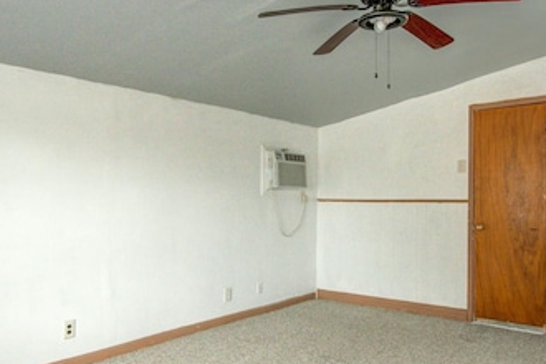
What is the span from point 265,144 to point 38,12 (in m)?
2.78

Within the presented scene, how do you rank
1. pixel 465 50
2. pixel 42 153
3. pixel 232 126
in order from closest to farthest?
pixel 42 153 → pixel 465 50 → pixel 232 126

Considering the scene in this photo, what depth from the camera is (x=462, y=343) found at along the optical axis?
377cm

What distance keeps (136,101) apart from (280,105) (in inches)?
56.2

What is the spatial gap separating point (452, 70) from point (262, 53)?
1873mm

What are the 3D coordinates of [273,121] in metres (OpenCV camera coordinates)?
(0.01, -0.63, 4.98)

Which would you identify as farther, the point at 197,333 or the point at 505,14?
the point at 197,333

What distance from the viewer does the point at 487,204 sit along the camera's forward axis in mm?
4421

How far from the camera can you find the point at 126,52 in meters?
2.95

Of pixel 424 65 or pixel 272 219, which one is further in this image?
pixel 272 219

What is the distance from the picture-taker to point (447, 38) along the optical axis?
2.64m

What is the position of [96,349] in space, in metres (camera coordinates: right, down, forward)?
(-1.27, 1.21, 3.33)

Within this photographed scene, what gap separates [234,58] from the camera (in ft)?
10.8

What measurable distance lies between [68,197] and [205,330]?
174 cm

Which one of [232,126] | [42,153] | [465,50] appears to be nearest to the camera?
[42,153]

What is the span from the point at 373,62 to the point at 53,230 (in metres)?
2.68

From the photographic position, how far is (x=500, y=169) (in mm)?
4369

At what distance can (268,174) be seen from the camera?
4754 millimetres

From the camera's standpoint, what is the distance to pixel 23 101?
300cm

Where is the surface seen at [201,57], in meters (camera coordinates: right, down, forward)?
(-0.49, -0.84, 3.20)

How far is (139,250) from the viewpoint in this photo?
12.0 ft

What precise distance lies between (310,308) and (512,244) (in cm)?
207
